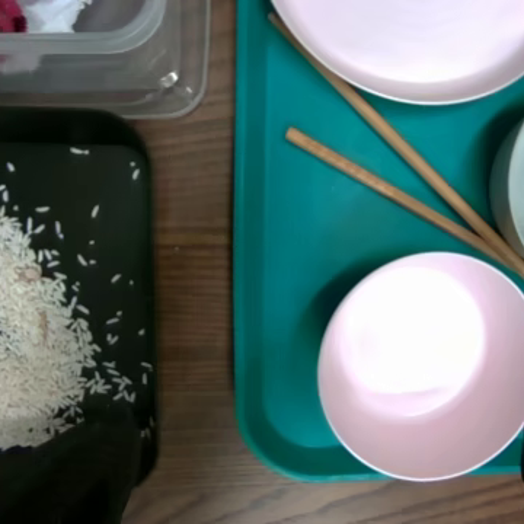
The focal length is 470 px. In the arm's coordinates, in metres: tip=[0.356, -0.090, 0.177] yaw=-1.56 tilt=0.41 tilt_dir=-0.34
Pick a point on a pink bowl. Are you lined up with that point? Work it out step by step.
Pink bowl: at (434, 357)
Spot straight below the gripper: (284, 298)
Offset right in the image ≈ 0.090 m
Offset up in the image ≈ -0.036 m
Image right, in the arm's axes = (cos(yaw), sin(yaw)) = (cos(-1.56), sin(-1.56)) = (0.011, -1.000)
Image up, in the arm's axes = (-sin(yaw), cos(yaw)) = (1.000, 0.011)
Move = offset right * image right + offset up * image up = 0.090 * (0.011, -1.000) + (-0.036) * (1.000, 0.011) = (-0.035, -0.090) m
New position = tip + move = (0.356, -0.090) + (-0.035, -0.090) = (0.321, -0.180) m
Distance to move = sqrt((-0.035)^2 + (-0.090)^2) = 0.097 m
Lined up (within 0.02 m)? 0.097 >= 0.02, so no
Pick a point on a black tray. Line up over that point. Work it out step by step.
Black tray: at (64, 181)
Spot straight below the gripper: (284, 298)
Offset right in the image ≈ -0.118 m
Offset up in the image ≈ 0.065 m
Image right, in the arm's axes = (cos(yaw), sin(yaw)) = (cos(-1.56), sin(-1.56)) = (0.011, -1.000)
Image up, in the arm's axes = (-sin(yaw), cos(yaw)) = (1.000, 0.011)
Move = offset right * image right + offset up * image up = -0.118 * (0.011, -1.000) + 0.065 * (1.000, 0.011) = (0.064, 0.119) m
New position = tip + move = (0.356, -0.090) + (0.064, 0.119) = (0.420, 0.029) m
Distance to move = sqrt(0.064^2 + 0.119^2) = 0.135 m
Lined up already (within 0.02 m)? 0.135 >= 0.02, so no
